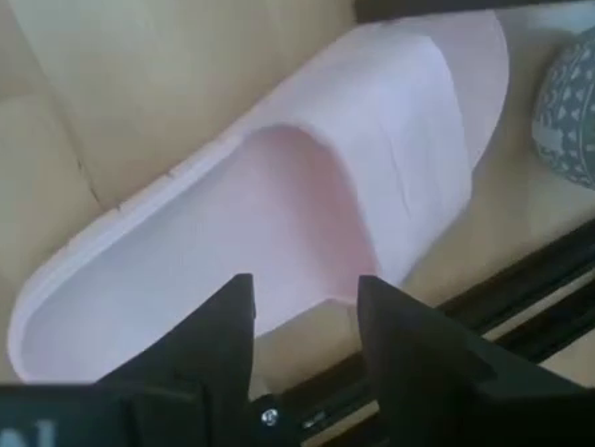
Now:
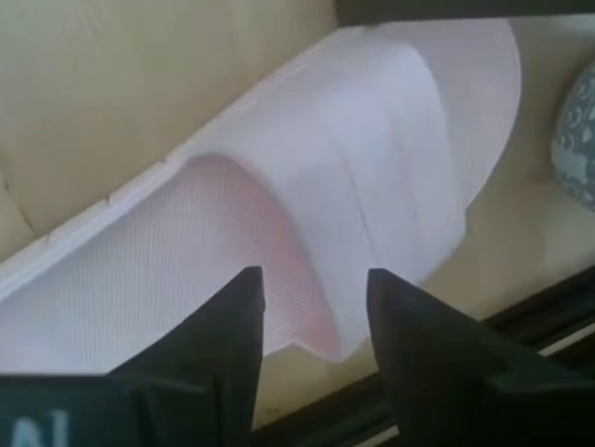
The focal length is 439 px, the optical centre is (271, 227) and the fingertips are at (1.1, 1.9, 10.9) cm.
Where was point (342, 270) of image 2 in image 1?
[384, 222]
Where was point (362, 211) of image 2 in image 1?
[398, 172]
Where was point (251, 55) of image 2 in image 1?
[285, 47]
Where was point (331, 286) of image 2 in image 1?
[376, 236]
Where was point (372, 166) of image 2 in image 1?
[404, 135]
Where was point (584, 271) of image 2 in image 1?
[563, 237]
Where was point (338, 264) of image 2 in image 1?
[381, 216]
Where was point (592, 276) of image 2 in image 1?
[571, 239]
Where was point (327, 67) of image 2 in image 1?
[361, 52]
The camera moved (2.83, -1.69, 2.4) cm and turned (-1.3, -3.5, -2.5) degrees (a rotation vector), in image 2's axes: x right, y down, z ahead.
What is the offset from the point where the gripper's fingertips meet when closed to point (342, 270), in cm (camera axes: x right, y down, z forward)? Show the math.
Same point in image 1: (384, 222)
Lens distortion: small
Corrected for the turn = (384, 222) rotated by (1.3, 3.5, 2.5) degrees = (413, 217)
Parallax in x = 413 - 342 = 71 px
Pixels from centre = 413 - 271 = 142 px
Depth = (focal length × move right - pixels from centre × move ahead) / parallax = (439 × 2.83 - 142 × 2.4) / 71 = (1242.37 - 340.8) / 71 = 901.57 / 71 = 12.7 cm
Right of the camera = (x - centre x) × depth / focal length = (342 - 271) × 12.7 / 439 = 2.1 cm
Down from the camera = (y - centre y) × depth / focal length = (270 - 227) × 12.7 / 439 = 1.2 cm
Offset = (right, down, depth) - fingertips = (2.1, 1.2, 12.7) - (1.1, 1.9, 10.9) = (1.0, -0.7, 1.8) cm
Is that point where the fingertips would close? no
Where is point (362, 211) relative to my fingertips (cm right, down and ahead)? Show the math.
Same point in image 1: (398, 172)
Lens distortion: small
Corrected for the turn = (398, 172) rotated by (1.3, 3.5, 2.5) degrees = (431, 167)
Parallax in x = 431 - 362 = 69 px
Pixels from centre = 431 - 271 = 160 px
Depth = (focal length × move right - pixels from centre × move ahead) / parallax = (439 × 2.83 - 160 × 2.4) / 69 = (1242.37 - 384) / 69 = 858.37 / 69 = 12.4 cm
Right of the camera = (x - centre x) × depth / focal length = (362 - 271) × 12.4 / 439 = 2.6 cm
Down from the camera = (y - centre y) × depth / focal length = (211 - 227) × 12.4 / 439 = -0.5 cm
Offset = (right, down, depth) - fingertips = (2.6, -0.5, 12.4) - (1.1, 1.9, 10.9) = (1.5, -2.4, 1.5) cm
Is that point where the fingertips would close? no
